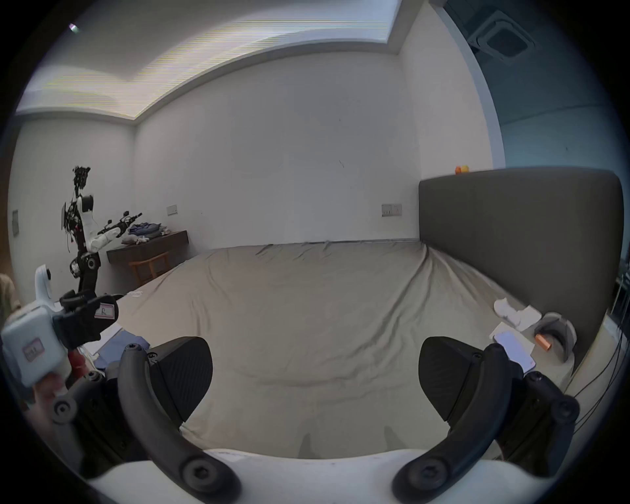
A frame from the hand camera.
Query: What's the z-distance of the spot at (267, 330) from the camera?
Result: 526mm
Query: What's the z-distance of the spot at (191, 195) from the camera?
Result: 1564mm
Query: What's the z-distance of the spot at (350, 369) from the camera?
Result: 365mm
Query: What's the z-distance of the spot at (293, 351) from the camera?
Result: 438mm
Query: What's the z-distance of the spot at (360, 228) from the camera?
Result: 1518mm
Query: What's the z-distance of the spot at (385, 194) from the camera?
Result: 1417mm
